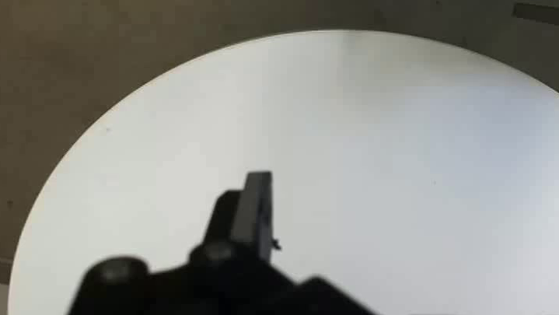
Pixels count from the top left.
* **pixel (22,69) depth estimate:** 1.38 m
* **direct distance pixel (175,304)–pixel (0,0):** 1.41 m
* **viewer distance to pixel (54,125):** 1.42 m
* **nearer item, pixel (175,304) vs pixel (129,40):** pixel (175,304)
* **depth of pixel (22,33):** 1.35 m
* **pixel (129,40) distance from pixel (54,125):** 0.29 m
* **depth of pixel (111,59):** 1.35 m
